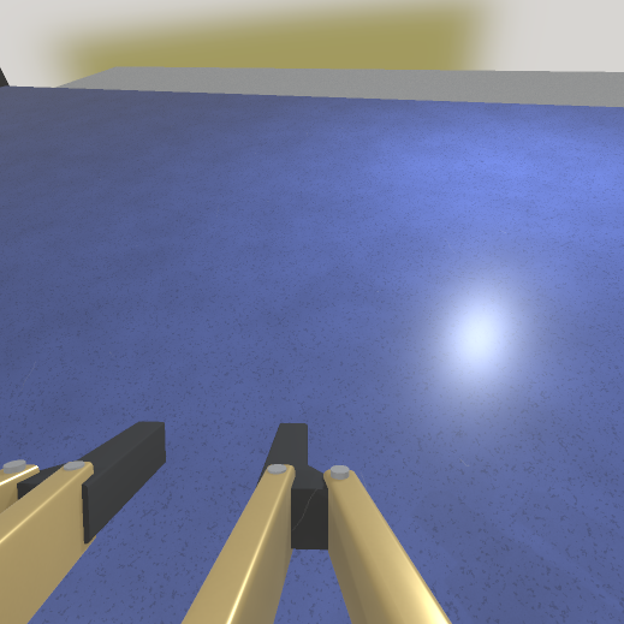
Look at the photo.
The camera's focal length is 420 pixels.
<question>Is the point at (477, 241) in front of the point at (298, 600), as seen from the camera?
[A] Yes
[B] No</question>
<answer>[B]</answer>
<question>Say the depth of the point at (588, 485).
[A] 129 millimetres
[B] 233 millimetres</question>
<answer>[B]</answer>
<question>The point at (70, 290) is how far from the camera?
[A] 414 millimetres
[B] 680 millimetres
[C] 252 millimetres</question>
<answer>[A]</answer>
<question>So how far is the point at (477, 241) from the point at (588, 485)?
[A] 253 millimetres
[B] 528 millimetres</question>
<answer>[A]</answer>
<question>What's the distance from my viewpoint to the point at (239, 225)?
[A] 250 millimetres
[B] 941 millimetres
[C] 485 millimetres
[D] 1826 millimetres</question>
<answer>[C]</answer>
